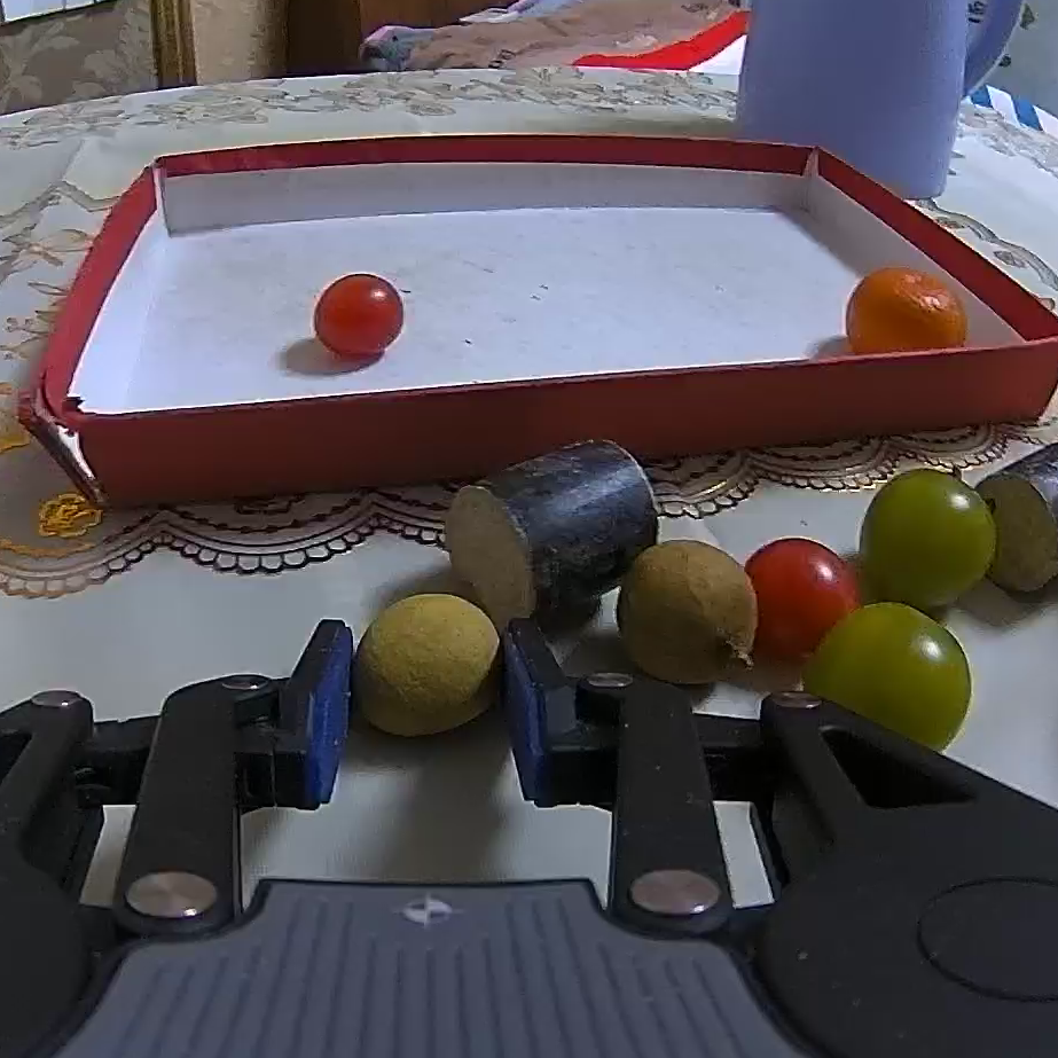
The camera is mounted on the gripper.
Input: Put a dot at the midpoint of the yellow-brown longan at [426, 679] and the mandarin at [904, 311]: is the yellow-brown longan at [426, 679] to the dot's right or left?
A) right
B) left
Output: B
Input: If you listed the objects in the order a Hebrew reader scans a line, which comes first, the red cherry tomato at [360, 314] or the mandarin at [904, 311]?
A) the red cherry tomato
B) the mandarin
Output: B
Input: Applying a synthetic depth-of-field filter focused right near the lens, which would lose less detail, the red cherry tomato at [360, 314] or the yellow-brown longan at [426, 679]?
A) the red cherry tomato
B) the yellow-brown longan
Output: B
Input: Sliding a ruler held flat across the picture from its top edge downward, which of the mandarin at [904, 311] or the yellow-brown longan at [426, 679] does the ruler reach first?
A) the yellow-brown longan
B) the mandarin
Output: B
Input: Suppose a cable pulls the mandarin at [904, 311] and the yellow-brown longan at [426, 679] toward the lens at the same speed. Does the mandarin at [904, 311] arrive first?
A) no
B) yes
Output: A
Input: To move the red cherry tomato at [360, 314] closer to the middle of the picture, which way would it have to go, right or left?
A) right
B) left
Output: A
